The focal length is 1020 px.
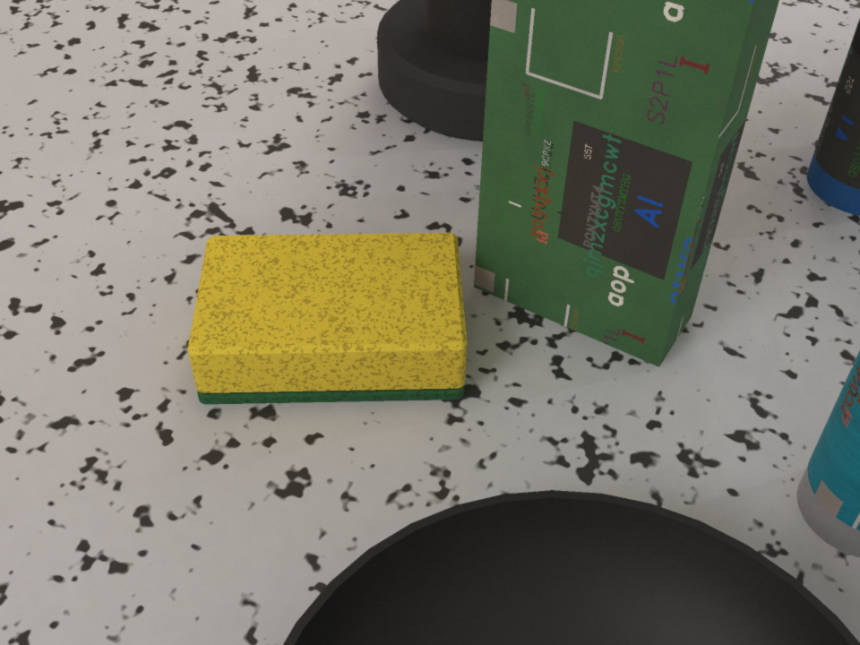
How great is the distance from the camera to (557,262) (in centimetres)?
42.6

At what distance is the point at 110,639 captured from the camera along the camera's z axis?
0.341 m

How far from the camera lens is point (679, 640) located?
32.8 centimetres

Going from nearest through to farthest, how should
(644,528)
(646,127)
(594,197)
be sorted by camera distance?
(644,528) → (646,127) → (594,197)

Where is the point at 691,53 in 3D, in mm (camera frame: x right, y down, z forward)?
(86, -88, 336)

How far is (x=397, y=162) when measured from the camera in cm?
53.2

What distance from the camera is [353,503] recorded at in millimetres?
381

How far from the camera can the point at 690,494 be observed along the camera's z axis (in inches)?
15.21

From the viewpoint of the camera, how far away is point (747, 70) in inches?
13.65

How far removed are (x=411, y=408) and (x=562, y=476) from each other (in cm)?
6.7

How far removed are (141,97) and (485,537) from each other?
0.357 metres

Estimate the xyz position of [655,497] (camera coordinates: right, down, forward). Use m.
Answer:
(0.085, 0.066, 0.385)

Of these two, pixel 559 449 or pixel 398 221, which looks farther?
pixel 398 221

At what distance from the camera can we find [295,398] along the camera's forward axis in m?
0.412

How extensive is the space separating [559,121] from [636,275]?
7.1cm

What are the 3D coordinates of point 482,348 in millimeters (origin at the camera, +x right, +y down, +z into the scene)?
(22, 11, 438)

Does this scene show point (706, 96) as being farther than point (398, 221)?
No

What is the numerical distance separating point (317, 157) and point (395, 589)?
27.7cm

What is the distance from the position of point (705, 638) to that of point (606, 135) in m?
0.177

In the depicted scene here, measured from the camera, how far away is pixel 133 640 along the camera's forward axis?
34.1cm

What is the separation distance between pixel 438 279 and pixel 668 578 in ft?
0.504

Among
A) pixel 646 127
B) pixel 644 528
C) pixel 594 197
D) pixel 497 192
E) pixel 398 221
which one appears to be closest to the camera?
pixel 644 528

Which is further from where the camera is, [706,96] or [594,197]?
[594,197]
